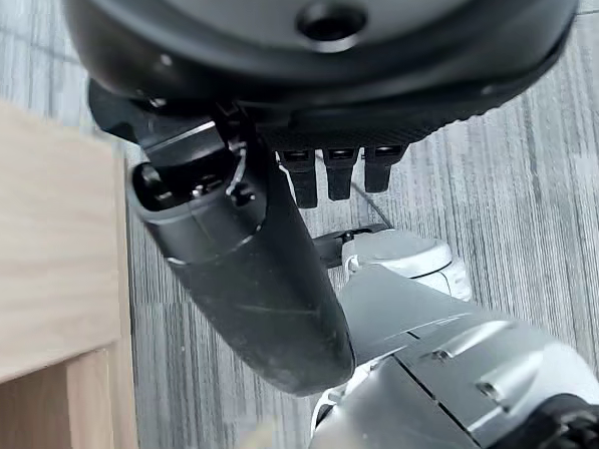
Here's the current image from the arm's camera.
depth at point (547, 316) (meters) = 0.523
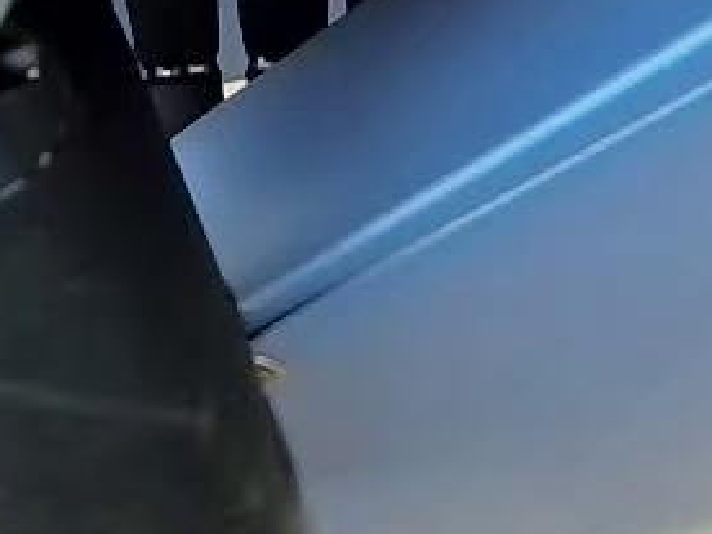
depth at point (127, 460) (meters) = 0.079
